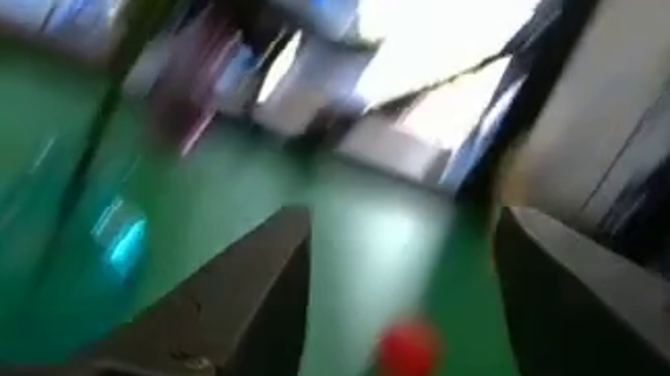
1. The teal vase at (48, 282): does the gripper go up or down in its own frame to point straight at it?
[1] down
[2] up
[1]
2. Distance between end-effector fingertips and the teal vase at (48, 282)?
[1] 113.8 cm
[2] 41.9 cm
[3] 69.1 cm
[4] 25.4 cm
[4]
